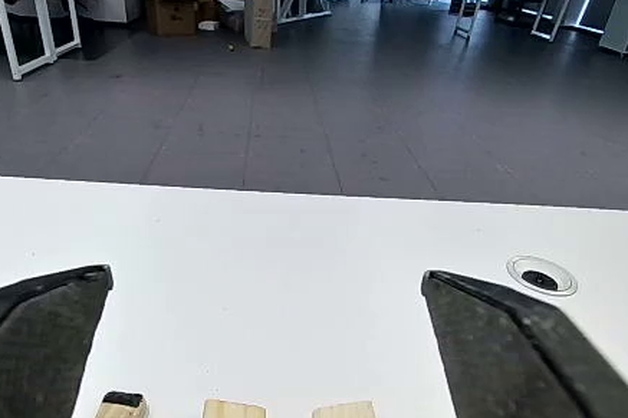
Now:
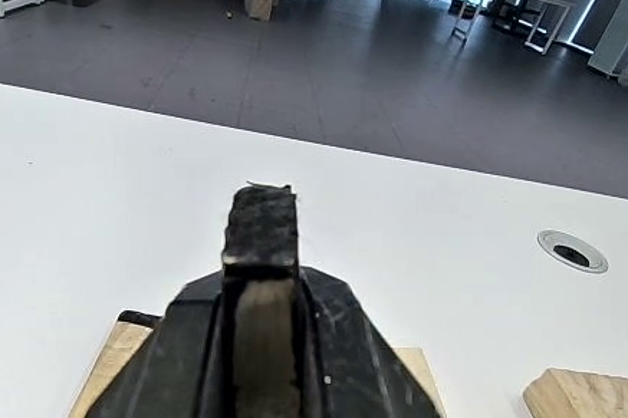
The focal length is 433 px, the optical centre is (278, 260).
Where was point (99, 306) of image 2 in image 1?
[92, 386]
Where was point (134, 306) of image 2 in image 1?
[122, 383]
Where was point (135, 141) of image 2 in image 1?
[127, 217]
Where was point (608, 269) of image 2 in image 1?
[577, 290]
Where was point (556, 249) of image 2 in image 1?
[525, 275]
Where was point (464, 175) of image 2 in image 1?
[438, 208]
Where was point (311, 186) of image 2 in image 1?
[287, 240]
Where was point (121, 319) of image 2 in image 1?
[105, 400]
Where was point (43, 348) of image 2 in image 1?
out of view
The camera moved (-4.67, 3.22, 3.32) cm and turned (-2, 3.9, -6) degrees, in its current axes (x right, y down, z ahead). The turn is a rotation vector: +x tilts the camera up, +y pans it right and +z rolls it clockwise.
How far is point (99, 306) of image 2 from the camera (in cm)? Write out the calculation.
Same point in image 1: (92, 386)
Lens distortion: small
Corrected for the turn = (92, 386) rotated by (2, -3.9, 6) degrees = (46, 352)
Parallax in x = 46 − 99 = -53 px
Pixels from centre = 46 − 278 = -232 px
Depth = (focal length × move right − pixels from centre × move ahead) / parallax = (433 × (-4.67) − (-232) × 3.32) / (-53) = (-2022.11 − (-770.24)) / (-53) = -1251.87 / (-53) = 23.6 cm
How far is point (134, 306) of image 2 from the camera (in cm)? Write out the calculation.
Same point in image 1: (122, 383)
Lens distortion: small
Corrected for the turn = (122, 383) rotated by (2, -3.9, 6) degrees = (78, 351)
Parallax in x = 78 − 134 = -56 px
Pixels from centre = 78 − 278 = -200 px
Depth = (focal length × move right − pixels from centre × move ahead) / parallax = (433 × (-4.67) − (-200) × 3.32) / (-56) = (-2022.11 − (-664)) / (-56) = -1358.11 / (-56) = 24.3 cm
